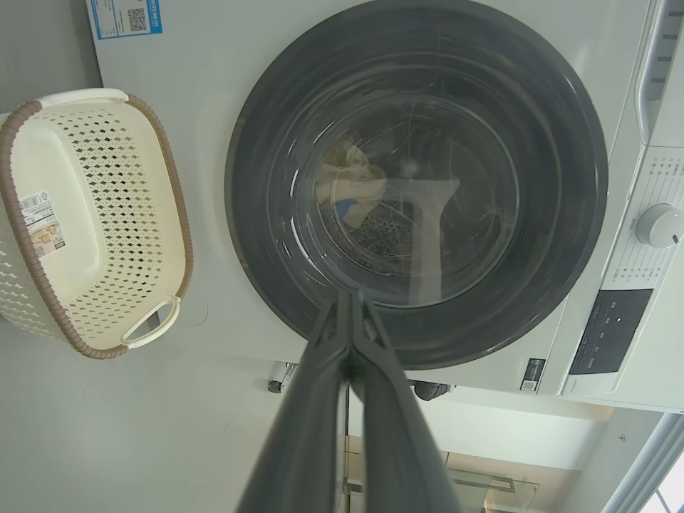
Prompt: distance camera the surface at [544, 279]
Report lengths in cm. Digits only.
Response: 43.0

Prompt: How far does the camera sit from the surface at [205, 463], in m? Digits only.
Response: 0.898

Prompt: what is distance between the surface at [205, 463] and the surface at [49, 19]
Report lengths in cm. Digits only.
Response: 97.2

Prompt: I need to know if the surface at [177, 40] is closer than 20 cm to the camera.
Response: No.

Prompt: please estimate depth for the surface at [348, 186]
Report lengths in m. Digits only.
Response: 0.555

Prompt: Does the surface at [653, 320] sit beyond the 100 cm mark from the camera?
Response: No.

